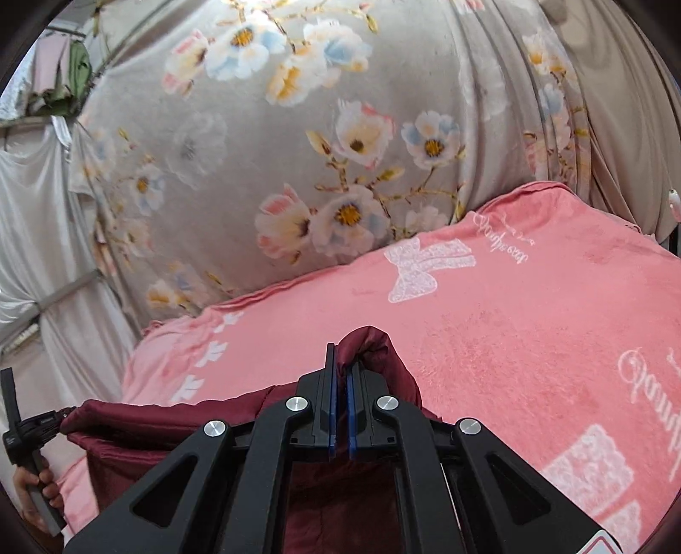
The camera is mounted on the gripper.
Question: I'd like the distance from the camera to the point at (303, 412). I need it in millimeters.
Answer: 75

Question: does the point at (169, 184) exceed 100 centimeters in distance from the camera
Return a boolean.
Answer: False

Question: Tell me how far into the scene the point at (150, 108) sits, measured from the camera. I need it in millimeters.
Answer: 486

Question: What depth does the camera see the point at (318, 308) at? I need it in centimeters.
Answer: 63.5

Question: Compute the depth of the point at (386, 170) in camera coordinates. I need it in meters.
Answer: 0.651

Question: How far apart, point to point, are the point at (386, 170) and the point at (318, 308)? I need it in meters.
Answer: 0.402

